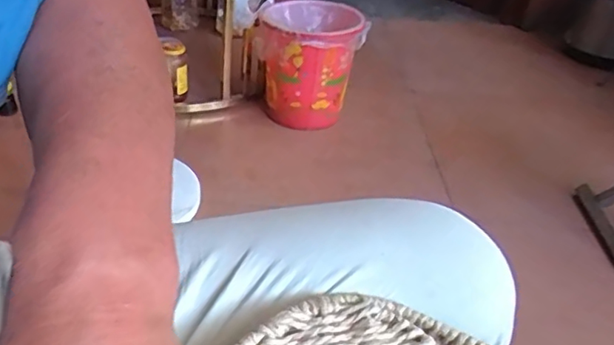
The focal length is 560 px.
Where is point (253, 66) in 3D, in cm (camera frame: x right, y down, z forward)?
(-14.6, -28.4, 150.4)

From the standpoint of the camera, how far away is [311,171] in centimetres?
138.1

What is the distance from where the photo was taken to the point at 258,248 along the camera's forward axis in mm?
354

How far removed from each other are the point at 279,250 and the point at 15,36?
0.641 feet

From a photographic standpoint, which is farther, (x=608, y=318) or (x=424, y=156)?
(x=424, y=156)

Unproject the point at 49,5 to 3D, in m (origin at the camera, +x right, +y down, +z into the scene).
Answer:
(-0.134, -0.087, 0.279)

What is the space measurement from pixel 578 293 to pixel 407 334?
999 millimetres

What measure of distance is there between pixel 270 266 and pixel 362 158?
110.3 cm

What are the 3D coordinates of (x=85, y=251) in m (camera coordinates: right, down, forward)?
(-0.075, 0.027, 0.182)

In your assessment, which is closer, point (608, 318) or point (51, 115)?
point (51, 115)

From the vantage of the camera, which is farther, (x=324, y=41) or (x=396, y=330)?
(x=324, y=41)

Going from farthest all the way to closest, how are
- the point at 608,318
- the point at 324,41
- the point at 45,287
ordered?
the point at 324,41
the point at 608,318
the point at 45,287

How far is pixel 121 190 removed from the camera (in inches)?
8.20

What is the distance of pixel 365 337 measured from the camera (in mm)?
314

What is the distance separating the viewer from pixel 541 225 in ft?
4.145

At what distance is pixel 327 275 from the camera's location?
0.340 metres

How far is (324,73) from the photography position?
1.335 m

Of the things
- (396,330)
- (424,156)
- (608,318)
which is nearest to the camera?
(396,330)

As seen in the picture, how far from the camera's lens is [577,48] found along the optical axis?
2015mm

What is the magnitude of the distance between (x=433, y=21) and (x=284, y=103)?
108.7cm

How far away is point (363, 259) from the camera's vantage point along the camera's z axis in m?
0.343

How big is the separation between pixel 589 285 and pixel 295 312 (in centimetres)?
102.9

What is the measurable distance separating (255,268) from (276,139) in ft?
3.495
